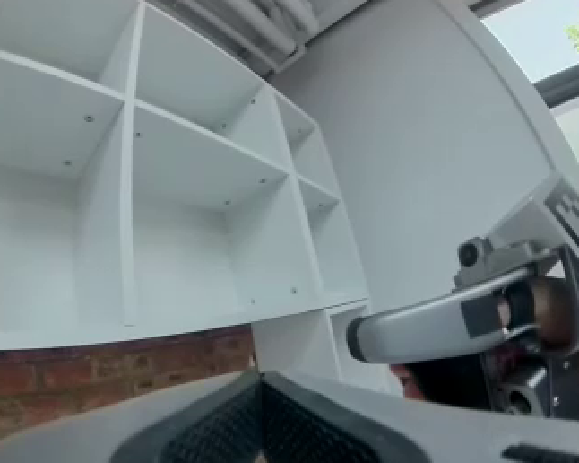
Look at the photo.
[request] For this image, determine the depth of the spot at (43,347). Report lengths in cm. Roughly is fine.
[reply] 17 centimeters
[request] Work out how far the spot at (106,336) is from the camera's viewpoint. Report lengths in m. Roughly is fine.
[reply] 0.22 meters
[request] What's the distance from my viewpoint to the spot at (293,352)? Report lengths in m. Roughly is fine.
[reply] 0.60 meters
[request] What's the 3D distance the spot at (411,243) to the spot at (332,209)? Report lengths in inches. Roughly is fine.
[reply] 16 inches
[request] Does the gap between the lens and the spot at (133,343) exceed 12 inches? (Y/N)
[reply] Y
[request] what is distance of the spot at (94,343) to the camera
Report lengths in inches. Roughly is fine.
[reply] 8 inches
